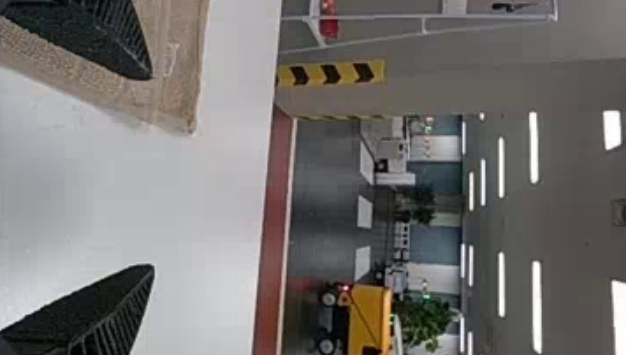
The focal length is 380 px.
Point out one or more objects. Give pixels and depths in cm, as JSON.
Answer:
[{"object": "towel", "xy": [180, 67], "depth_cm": 31.1}]

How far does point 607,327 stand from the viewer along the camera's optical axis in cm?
360.4

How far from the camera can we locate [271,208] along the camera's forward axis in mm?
2881

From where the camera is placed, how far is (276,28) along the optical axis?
517 mm

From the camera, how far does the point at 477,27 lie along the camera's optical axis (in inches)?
75.34

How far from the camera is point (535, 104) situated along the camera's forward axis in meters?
2.423

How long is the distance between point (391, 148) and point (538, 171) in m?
3.330

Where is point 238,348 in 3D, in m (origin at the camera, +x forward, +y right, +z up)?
(0.436, -0.086, -0.196)

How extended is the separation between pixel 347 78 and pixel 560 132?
403.8 cm

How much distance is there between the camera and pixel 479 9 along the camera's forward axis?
201.0 centimetres

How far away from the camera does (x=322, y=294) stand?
4.413 metres

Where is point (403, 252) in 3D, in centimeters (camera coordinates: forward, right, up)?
(1322.6, 309.1, -255.8)

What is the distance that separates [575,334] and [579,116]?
242.7cm

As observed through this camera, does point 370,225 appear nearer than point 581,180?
No

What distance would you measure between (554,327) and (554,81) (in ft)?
13.582

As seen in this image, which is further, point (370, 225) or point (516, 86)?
point (370, 225)

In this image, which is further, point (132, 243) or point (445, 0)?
point (445, 0)

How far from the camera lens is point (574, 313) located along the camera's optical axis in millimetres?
4369
